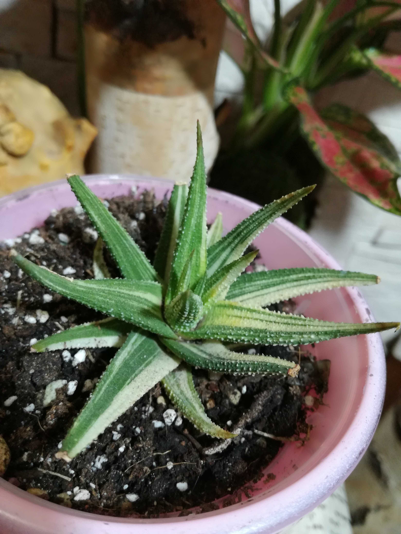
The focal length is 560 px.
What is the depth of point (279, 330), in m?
0.15
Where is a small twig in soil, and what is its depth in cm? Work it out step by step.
Position in the image: (242, 421)
Endpoints: (211, 454), (274, 388)
Size in the image = sqrt((274 - 211)^2 + (454 - 388)^2) = 91 px
Actual size ≈ 2.6 cm
Distance = focal length * actual size / size in the image = 560 * 2.6 / 91 = 16.0 cm
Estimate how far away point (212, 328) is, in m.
0.15
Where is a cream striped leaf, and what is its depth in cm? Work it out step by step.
Position in the image: (108, 295)
Endpoints: (13, 258), (174, 334)
Size in the image = sqrt((174 - 13)^2 + (334 - 258)^2) = 178 px
Actual size ≈ 4.6 cm
Distance = focal length * actual size / size in the image = 560 * 4.6 / 178 = 14.5 cm
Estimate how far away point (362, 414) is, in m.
0.15
